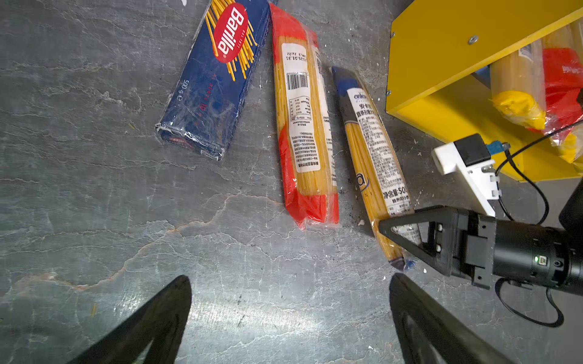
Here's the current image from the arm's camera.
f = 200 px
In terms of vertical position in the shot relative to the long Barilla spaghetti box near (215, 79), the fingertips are further down.
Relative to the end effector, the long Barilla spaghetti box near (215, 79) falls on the left.
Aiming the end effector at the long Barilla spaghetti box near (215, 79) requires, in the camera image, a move up.
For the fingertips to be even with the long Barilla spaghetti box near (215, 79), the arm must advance 18.4 centimeters.
